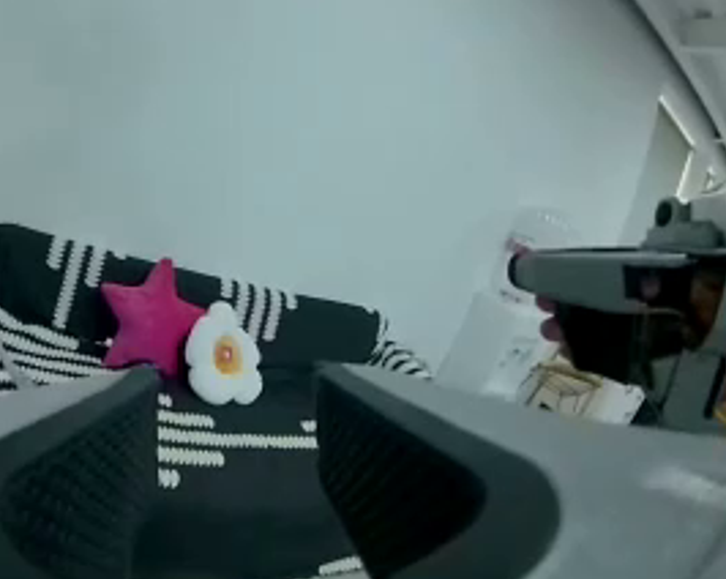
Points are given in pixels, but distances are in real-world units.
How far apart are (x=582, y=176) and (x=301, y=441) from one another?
2.33m

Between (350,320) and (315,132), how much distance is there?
82.2cm

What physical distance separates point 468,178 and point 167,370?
5.095 feet

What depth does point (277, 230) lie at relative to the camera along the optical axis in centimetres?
152.7

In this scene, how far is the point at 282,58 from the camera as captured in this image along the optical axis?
1.26 meters

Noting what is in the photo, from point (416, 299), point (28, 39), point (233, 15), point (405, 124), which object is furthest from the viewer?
point (416, 299)

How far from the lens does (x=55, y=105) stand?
921mm

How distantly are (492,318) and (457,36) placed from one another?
140.6 centimetres

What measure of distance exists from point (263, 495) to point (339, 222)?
1016 millimetres

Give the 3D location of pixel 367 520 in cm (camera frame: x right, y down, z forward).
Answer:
(0.3, 5.9, 10.6)

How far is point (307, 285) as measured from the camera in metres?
1.71

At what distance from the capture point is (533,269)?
0.915ft

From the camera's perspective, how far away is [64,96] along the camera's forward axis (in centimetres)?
92.4

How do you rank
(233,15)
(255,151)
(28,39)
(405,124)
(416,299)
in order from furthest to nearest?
(416,299) > (405,124) > (255,151) > (233,15) > (28,39)

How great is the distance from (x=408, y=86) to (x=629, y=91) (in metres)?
2.10

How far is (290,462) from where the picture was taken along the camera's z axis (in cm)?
121.8

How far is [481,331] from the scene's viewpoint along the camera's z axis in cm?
232.1

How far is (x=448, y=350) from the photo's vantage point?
242.2cm

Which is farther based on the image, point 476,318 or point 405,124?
point 476,318

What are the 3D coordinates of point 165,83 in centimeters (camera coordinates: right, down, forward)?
(-61.1, -63.6, 107.8)

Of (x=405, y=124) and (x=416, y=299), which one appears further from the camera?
(x=416, y=299)

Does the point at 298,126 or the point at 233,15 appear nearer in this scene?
the point at 233,15

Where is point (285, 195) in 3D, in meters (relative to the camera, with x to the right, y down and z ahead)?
(-0.280, -0.342, 1.482)
